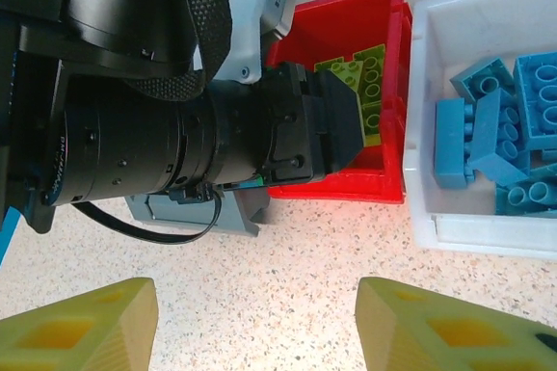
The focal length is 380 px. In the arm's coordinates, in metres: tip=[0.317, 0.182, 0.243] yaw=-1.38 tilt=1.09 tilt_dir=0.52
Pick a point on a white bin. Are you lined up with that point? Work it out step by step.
White bin: at (441, 220)
Spot straight below the gripper: (430, 348)
Error right in the picture: about 0.031 m
Error up in the picture: about 0.072 m
Picture right, in the arm's axes = (cos(yaw), sin(yaw)) = (cos(-1.38), sin(-1.38)) = (0.190, -0.982)
Picture up, in the arm's axes = (-sin(yaw), cos(yaw)) = (0.982, 0.190)
Move = error right * picture right + error up * picture up = 0.031 * (0.190, -0.982) + 0.072 * (0.982, 0.190) = (0.077, -0.017) m
New position = tip + move = (0.317, 0.182) + (0.077, -0.017) = (0.394, 0.165) m
Distance to move = sqrt(0.077^2 + (-0.017)^2) = 0.079 m
Lined up (within 0.02 m)? 0.079 >= 0.02, so no
